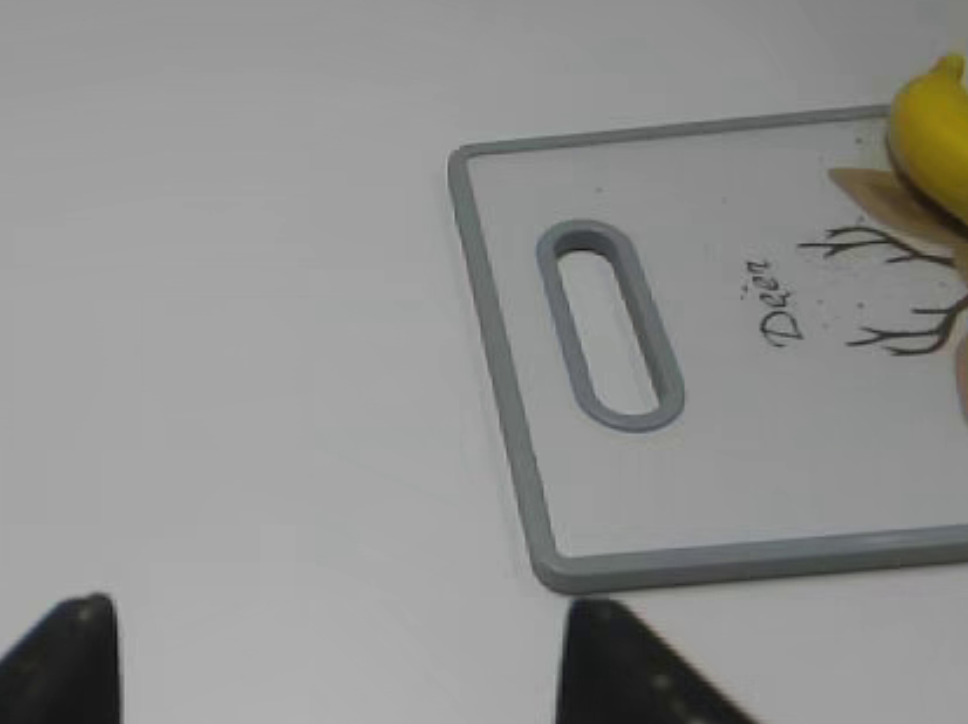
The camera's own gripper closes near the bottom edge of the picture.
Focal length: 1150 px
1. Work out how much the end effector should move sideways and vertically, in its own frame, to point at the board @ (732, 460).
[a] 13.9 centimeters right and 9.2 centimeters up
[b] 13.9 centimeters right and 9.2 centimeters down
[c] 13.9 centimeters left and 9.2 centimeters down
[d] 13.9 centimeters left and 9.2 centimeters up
b
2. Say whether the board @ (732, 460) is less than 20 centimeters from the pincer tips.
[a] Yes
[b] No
b
